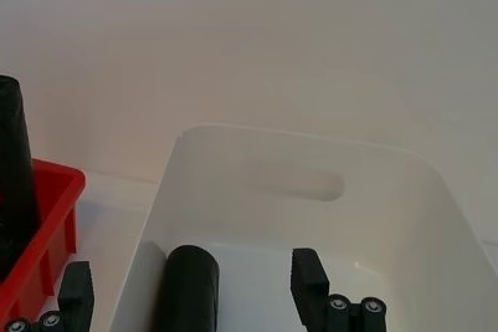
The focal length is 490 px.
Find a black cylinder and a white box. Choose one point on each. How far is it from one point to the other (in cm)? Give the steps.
Black cylinder: pixel (186, 304), depth ~ 31.0 cm
White box: pixel (247, 194), depth ~ 40.1 cm
Offset across the image ~ 7.5 cm
Depth offset = 40.1 - 31.0 = 9.1 cm
Total distance = sqrt(offset across the image**2 + depth offset**2) = sqrt(7.5**2 + 9.1**2) = 11.8 cm
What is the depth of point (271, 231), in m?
0.412
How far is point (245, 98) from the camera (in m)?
0.440
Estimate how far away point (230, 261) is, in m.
0.403
